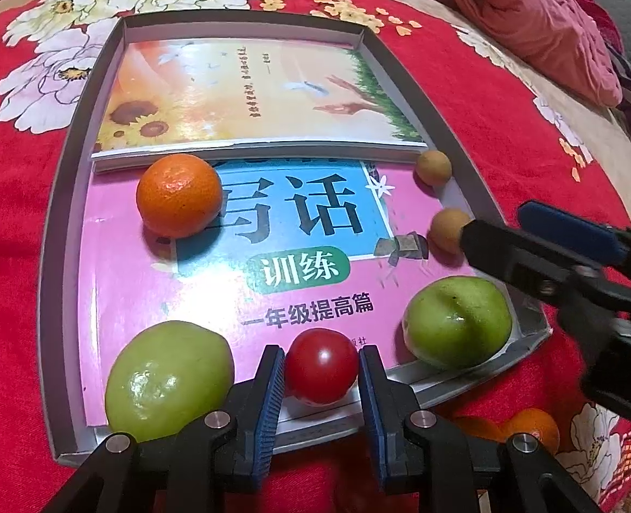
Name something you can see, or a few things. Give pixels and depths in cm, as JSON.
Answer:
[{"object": "red tomato", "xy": [322, 364], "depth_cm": 10.9}, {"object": "shallow grey tray", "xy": [60, 246], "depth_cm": 11.2}, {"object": "pink book", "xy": [201, 290], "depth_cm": 13.9}, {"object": "orange", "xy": [179, 195], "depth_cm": 12.8}, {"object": "sunflower book", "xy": [244, 100], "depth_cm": 19.2}]

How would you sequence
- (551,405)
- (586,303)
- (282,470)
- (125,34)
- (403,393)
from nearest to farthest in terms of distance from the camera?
(586,303), (403,393), (282,470), (551,405), (125,34)

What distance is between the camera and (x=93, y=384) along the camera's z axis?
0.11m

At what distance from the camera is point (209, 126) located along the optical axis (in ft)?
0.56

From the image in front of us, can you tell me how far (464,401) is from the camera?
5.87 inches

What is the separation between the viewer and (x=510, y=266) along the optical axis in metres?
0.10

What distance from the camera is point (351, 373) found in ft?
0.37

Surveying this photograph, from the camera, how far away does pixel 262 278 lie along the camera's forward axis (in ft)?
0.49

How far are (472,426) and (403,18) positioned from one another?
0.43m

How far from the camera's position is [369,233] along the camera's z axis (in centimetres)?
17.7

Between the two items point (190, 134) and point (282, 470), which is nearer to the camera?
point (282, 470)

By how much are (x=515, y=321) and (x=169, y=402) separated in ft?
0.57

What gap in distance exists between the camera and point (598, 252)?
0.11 metres

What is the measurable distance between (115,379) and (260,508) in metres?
0.08

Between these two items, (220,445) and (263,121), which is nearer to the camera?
(220,445)

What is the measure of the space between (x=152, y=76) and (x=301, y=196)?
5.47 inches

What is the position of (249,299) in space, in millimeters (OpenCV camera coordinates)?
(-29, 19, 143)

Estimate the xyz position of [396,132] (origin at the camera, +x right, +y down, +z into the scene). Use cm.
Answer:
(5.4, -8.3, 20.8)
